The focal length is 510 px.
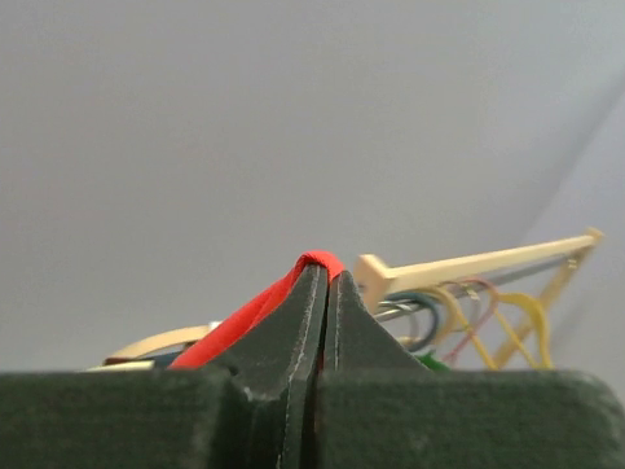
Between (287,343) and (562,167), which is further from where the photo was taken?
(562,167)

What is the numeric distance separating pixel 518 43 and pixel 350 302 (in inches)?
28.89

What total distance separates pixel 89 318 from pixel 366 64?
46.4 centimetres

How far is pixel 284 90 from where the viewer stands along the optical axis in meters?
0.587

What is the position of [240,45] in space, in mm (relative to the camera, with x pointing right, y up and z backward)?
(-76, 199, -535)

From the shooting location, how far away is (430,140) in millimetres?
742

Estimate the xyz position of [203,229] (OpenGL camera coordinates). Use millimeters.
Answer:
(-135, 6, -652)

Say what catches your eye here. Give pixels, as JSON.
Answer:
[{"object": "red strap", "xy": [247, 316]}]

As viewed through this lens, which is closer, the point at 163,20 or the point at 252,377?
the point at 252,377

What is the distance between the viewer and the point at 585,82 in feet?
2.748

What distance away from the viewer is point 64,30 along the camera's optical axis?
0.461 meters

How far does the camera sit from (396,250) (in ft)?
2.797

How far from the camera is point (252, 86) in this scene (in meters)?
0.568

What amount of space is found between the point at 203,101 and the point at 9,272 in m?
0.281

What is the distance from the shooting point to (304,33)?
1.832 feet

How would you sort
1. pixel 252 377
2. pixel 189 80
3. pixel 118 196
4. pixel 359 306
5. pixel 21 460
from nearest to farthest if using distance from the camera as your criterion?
1. pixel 21 460
2. pixel 252 377
3. pixel 359 306
4. pixel 189 80
5. pixel 118 196

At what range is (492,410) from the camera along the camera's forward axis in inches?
1.22

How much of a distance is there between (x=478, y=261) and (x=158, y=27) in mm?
369
